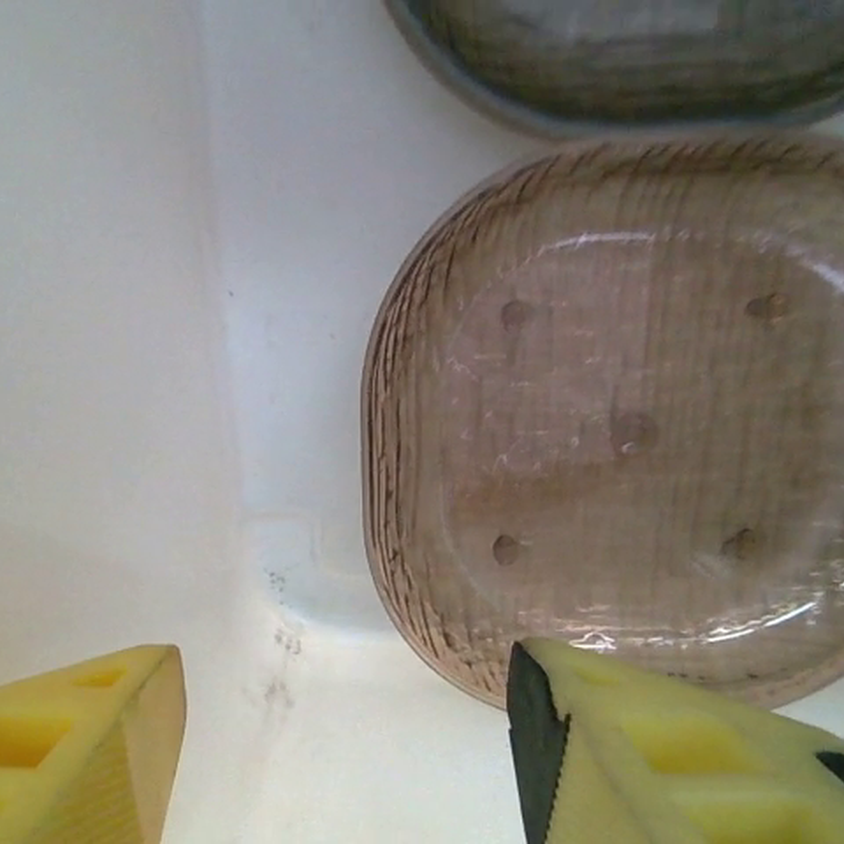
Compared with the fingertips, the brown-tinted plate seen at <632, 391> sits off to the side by 81mm to the right.
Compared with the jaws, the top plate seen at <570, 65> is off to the right.
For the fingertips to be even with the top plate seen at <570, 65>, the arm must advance 117mm.
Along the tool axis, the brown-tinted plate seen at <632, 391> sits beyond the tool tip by 107mm.
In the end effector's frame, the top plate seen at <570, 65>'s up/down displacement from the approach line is 78mm up.
